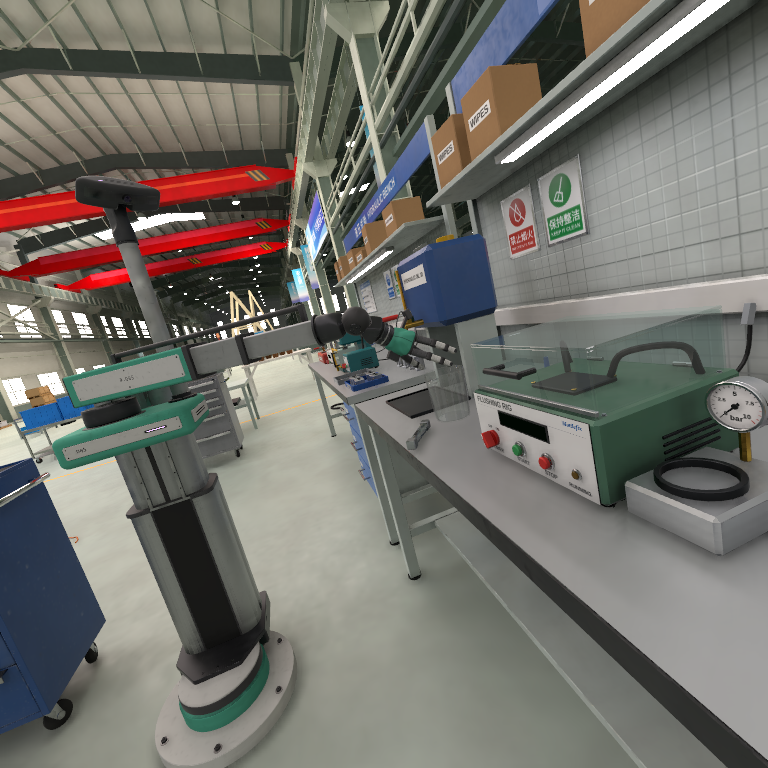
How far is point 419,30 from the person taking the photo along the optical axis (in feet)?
25.459

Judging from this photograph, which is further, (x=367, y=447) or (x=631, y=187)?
(x=367, y=447)

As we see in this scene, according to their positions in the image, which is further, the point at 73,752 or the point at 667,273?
the point at 73,752

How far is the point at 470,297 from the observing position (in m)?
1.214

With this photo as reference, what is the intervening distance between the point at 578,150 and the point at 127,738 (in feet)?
7.929

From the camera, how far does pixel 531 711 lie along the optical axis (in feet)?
3.570

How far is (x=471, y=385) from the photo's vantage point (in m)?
1.272

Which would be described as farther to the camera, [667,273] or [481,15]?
[481,15]

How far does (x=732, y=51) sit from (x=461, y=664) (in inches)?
68.13

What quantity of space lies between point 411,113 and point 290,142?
34.885 feet

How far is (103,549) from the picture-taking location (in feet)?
9.315

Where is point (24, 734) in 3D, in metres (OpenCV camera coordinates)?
(-1.367, 1.333, 1.432)

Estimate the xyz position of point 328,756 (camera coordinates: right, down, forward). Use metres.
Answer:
(-0.163, 1.092, 1.104)

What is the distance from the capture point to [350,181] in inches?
597.88

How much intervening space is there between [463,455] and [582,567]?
405 millimetres

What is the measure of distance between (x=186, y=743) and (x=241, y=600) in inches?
15.98

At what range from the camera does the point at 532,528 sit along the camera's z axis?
0.551 m

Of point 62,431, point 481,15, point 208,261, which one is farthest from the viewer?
point 208,261

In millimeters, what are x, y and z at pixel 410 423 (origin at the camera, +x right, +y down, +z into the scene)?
(83, 124, 1178)

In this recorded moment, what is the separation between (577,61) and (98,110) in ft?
107.867

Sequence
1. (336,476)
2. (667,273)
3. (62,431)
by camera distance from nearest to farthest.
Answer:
(667,273) < (336,476) < (62,431)

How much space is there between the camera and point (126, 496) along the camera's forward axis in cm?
394.9

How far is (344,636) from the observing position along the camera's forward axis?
1.509 m
